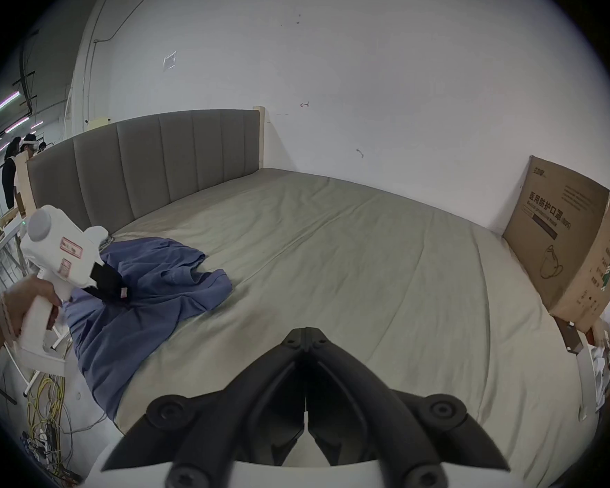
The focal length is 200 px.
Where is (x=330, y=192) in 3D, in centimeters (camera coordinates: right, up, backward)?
(10.5, 21.6, -80.3)

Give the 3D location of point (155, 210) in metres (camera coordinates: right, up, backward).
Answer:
(-0.547, 0.125, -0.580)

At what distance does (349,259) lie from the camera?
1.410ft

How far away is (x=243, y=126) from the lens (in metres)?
0.87

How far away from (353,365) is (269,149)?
1.23m

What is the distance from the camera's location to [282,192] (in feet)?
2.49

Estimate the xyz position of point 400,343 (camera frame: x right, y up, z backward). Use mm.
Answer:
(151, -155, -261)

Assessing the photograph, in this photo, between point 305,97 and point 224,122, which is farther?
point 305,97

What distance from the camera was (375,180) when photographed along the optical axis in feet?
3.12

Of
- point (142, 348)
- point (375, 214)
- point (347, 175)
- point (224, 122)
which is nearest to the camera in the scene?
point (142, 348)

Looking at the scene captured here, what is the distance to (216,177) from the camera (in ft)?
2.73

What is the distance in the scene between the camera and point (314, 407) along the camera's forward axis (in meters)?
0.08

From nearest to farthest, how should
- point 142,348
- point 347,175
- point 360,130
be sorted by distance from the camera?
point 142,348
point 360,130
point 347,175

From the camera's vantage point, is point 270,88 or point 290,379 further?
point 270,88

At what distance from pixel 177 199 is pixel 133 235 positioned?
27.9cm

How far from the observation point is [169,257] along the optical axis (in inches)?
14.38

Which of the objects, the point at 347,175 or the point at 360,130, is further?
the point at 347,175

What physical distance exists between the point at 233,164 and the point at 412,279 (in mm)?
926

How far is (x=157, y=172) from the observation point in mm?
550

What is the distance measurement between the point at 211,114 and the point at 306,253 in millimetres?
749

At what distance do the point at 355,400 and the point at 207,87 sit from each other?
1.68m

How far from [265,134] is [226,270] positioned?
3.268 feet

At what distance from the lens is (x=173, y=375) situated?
0.18 meters
